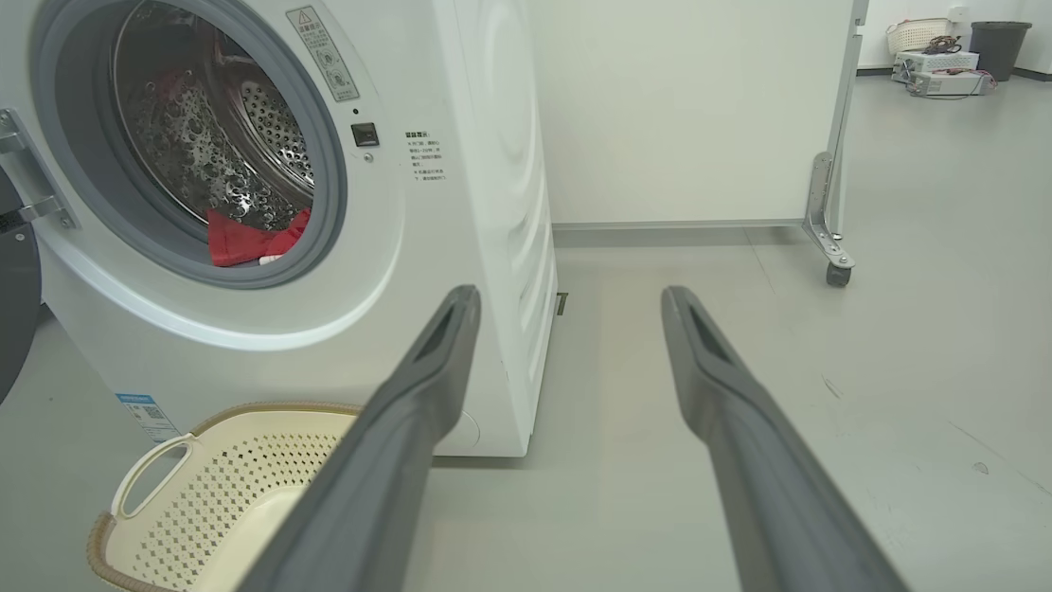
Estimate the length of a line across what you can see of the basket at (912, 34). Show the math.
Real span: about 29.8 cm
Endpoints: (887, 41), (947, 26)
Span in pixels = sqrt((947 - 887)^2 + (41 - 26)^2) = 62 px
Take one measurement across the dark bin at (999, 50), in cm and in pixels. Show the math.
Real span: about 21.3 cm
Endpoints: (970, 47), (1018, 52)
Span in pixels = sqrt((1018 - 970)^2 + (52 - 47)^2) = 48 px
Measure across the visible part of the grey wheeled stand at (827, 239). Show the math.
Real span: about 25.4 cm
Endpoints: (813, 165), (836, 285)
Span in pixels = sqrt((836 - 813)^2 + (285 - 165)^2) = 122 px
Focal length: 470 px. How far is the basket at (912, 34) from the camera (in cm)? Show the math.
Depth = focal length * real span / span in pixels = 470 * 29.8 / 62 = 225.9 cm
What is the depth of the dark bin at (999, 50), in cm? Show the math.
Depth = focal length * real span / span in pixels = 470 * 21.3 / 48 = 208.6 cm
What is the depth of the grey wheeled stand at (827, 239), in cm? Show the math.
Depth = focal length * real span / span in pixels = 470 * 25.4 / 122 = 97.9 cm
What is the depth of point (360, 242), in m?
0.48
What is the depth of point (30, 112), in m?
0.44
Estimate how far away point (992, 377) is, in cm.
68.1
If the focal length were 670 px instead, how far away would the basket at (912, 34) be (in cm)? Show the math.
Depth = focal length * real span / span in pixels = 670 * 29.8 / 62 = 322.0 cm
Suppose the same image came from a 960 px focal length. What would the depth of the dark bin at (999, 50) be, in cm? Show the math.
Depth = focal length * real span / span in pixels = 960 * 21.3 / 48 = 426.0 cm
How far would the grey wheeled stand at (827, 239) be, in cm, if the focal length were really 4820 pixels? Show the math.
Depth = focal length * real span / span in pixels = 4820 * 25.4 / 122 = 1003.5 cm
